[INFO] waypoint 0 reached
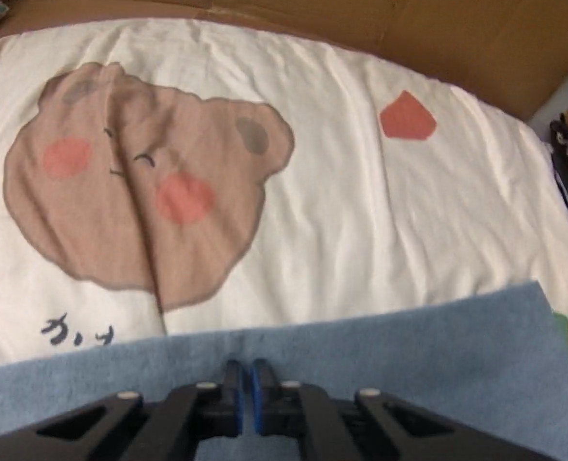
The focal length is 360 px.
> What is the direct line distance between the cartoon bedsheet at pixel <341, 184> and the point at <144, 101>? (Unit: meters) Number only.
0.161
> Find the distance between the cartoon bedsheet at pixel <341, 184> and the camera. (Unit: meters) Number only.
0.257
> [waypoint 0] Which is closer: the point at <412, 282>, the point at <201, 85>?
point at <412, 282>
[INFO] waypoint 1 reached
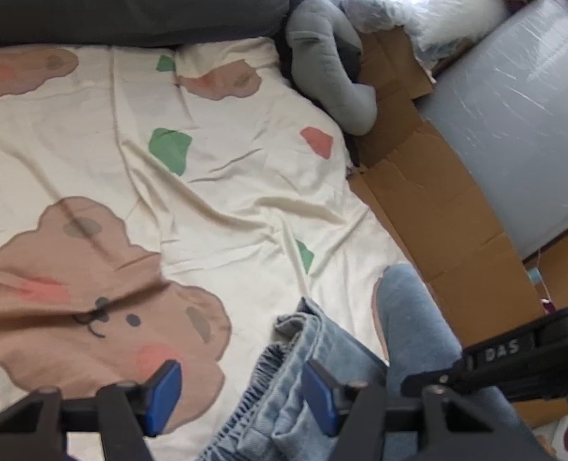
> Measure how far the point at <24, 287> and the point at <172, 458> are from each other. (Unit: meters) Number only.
0.155
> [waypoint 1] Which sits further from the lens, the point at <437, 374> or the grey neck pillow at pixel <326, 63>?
grey neck pillow at pixel <326, 63>
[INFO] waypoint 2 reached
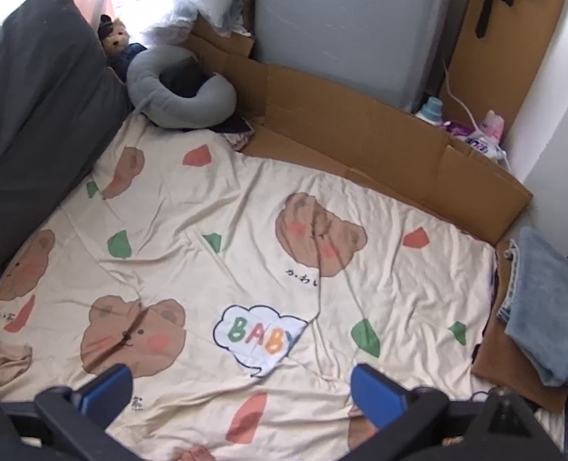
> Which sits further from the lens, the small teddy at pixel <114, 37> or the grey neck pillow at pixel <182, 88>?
grey neck pillow
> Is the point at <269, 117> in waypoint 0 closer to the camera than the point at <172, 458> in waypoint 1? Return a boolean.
false
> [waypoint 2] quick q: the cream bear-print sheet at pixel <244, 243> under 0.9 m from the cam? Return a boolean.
true
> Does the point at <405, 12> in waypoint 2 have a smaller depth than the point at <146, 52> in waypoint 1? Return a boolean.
false
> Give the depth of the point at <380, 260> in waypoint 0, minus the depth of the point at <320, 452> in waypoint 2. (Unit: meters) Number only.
-0.248
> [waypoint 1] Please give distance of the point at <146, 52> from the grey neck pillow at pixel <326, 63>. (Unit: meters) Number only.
0.294
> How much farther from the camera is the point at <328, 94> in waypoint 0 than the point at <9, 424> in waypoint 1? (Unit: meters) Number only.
0.252
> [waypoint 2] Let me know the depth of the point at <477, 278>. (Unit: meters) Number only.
0.704
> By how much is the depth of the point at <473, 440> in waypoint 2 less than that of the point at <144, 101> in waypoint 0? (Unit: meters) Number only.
0.191
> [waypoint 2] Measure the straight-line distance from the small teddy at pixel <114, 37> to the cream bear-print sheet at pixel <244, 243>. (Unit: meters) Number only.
0.577
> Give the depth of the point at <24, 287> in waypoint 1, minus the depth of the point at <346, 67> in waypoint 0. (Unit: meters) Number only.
-0.149
